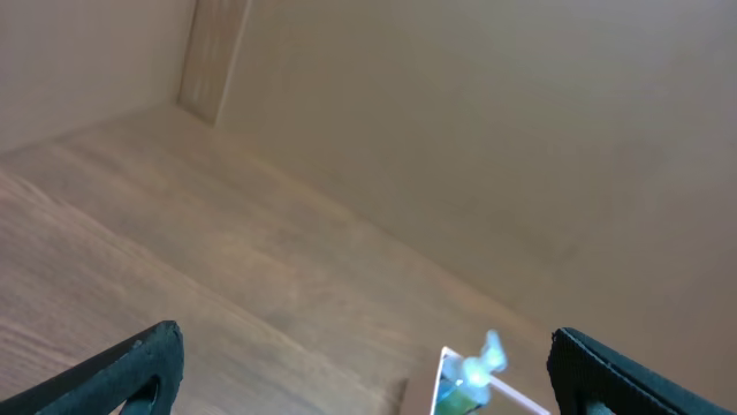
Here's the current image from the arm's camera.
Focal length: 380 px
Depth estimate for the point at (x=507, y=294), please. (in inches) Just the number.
34.3

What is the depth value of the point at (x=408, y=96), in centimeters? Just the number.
69.9

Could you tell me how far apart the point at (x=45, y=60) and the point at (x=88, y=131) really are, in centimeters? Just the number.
15.4

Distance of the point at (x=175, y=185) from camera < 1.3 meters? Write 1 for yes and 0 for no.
1

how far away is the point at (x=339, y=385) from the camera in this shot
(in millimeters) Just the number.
541

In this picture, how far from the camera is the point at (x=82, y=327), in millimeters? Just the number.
440

